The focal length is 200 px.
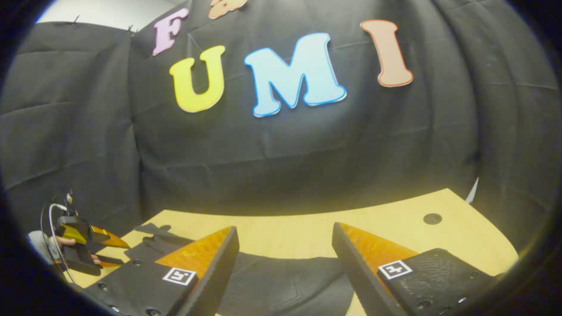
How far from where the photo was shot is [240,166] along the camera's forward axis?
0.73m

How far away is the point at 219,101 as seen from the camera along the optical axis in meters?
0.70

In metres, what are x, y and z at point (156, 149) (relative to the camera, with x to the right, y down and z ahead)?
(-0.655, -0.034, 0.850)

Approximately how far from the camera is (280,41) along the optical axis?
598mm

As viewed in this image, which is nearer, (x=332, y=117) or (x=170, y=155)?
(x=332, y=117)

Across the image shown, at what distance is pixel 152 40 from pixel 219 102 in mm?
781

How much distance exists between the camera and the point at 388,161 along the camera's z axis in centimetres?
60.4

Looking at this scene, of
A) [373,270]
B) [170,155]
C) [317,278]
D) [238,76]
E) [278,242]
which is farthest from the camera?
[170,155]

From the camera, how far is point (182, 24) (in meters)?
0.69

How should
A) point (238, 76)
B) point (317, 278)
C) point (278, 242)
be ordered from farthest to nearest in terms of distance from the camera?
point (238, 76) > point (278, 242) > point (317, 278)

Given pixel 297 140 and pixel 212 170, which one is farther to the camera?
pixel 212 170

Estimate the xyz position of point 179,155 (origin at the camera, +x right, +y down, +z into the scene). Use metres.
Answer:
(-0.484, -0.003, 0.816)

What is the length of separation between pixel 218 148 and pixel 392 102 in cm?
69.1

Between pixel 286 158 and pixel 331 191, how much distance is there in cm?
21.4

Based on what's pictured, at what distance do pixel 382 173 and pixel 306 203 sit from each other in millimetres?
306

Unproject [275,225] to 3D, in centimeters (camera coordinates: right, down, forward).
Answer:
(-1.7, 23.4, 55.1)

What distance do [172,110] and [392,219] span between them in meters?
1.00

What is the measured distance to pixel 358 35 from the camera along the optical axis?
0.52 metres

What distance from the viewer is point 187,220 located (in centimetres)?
63.0

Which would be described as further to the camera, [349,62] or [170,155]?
[170,155]

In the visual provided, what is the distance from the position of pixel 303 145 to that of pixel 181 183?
24.95 inches

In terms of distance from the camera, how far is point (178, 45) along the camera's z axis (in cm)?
71.4

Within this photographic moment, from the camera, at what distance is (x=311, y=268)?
0.32 meters
